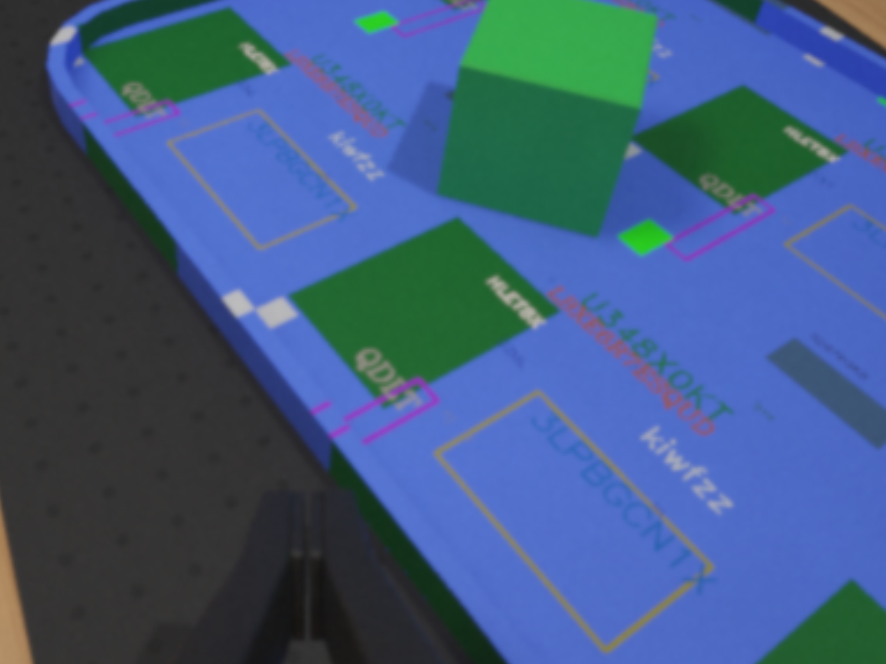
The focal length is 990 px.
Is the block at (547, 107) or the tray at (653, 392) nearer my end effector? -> tray
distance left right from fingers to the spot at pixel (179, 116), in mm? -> left 39
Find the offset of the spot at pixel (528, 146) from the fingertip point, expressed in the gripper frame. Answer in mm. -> right 56, up 49, forward 111
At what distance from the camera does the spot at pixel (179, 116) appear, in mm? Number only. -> 291
